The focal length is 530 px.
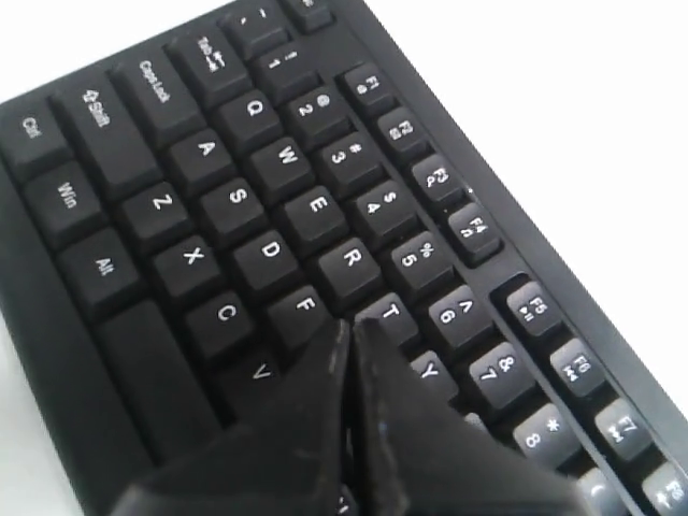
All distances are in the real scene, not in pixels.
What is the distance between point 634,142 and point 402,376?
0.16m

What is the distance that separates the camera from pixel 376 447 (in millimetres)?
66

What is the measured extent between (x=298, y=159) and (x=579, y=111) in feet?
0.37

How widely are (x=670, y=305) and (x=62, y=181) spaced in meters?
0.20

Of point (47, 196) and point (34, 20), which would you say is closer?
point (47, 196)

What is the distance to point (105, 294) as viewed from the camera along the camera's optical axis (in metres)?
0.14

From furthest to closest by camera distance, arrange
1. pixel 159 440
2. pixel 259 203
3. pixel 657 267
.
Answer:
pixel 657 267 > pixel 259 203 > pixel 159 440

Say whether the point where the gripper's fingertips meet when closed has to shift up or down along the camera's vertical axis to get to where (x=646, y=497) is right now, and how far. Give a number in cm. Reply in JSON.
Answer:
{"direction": "down", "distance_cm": 3.3}

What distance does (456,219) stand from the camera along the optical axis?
0.516 ft

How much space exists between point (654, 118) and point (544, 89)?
0.142 ft

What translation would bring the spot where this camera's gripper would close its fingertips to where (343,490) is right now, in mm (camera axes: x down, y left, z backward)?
(29, 2, -12)

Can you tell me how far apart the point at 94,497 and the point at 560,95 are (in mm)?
199

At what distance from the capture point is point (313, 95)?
168 millimetres

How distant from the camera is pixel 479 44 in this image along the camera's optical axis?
0.679 ft

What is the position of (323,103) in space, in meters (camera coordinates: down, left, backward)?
(-0.042, 0.006, -0.167)

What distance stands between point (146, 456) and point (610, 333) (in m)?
0.13

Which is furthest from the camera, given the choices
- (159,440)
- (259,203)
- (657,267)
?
(657,267)

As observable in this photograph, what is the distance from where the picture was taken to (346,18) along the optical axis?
0.18 meters

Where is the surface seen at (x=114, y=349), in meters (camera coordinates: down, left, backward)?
(0.029, 0.060, -0.139)

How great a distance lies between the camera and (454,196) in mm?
161

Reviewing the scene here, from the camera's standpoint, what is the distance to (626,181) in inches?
7.58

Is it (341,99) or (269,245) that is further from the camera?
(341,99)

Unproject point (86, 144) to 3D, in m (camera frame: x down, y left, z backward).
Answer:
(-0.027, 0.075, -0.156)

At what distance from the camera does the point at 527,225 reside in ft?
0.53

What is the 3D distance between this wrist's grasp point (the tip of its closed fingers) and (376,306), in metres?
0.03

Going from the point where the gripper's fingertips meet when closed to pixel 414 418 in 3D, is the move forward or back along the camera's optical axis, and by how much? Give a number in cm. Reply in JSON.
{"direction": "back", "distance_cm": 4.6}
